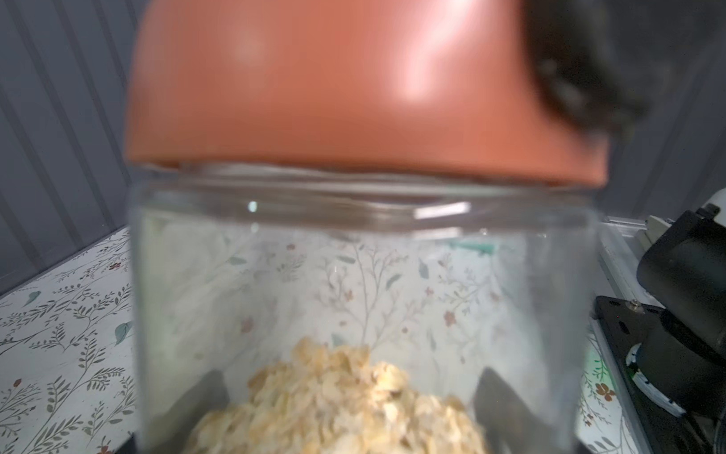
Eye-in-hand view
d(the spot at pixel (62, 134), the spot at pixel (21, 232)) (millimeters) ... 148
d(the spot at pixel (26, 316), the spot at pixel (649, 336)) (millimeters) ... 674
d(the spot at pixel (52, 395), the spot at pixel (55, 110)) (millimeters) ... 388
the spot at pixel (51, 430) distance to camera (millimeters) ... 255
